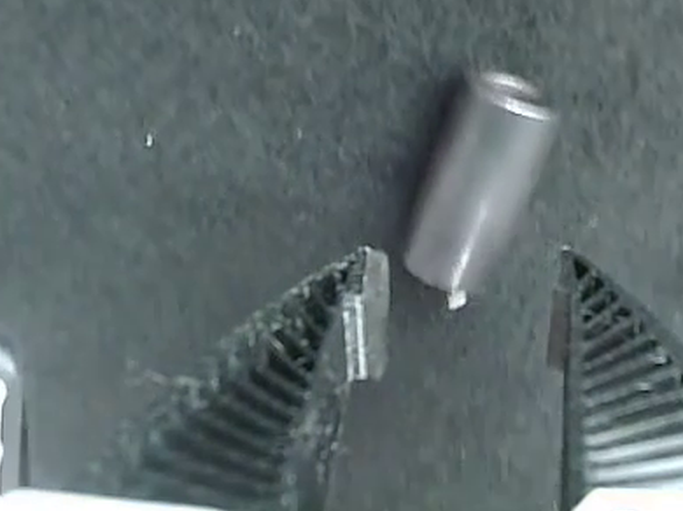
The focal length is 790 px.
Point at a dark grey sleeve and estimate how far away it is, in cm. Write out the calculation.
Location: (477, 182)
Edges: (433, 287), (523, 80)
Size in the image = √((523 - 433)² + (287 - 80)²) = 226 px
True size ≈ 4.1 cm
Depth = focal length × true size / size in the image = 790 × 4.1 / 226 = 14.3 cm
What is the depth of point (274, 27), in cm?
13.6
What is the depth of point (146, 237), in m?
0.153
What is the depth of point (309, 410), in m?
0.100
